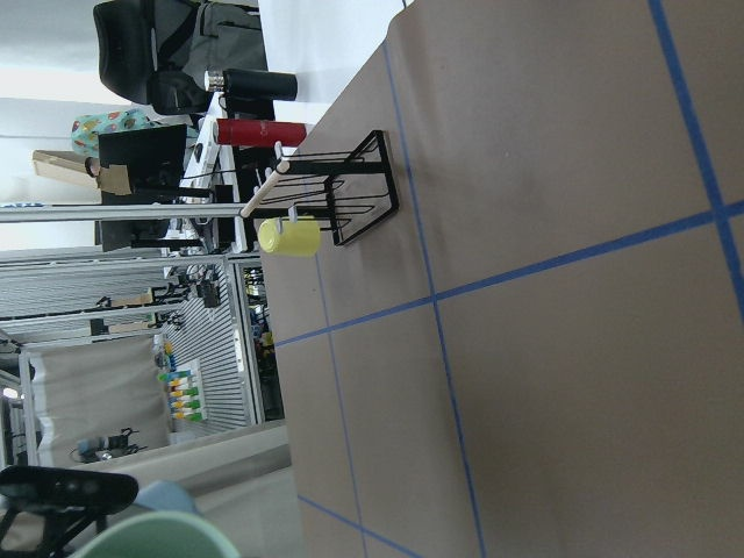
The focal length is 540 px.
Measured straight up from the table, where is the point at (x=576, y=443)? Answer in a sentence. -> Its height is 0.0 centimetres.
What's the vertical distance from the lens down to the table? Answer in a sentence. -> It's 42.3 centimetres up.
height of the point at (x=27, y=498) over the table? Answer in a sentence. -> It's 47.8 centimetres up.
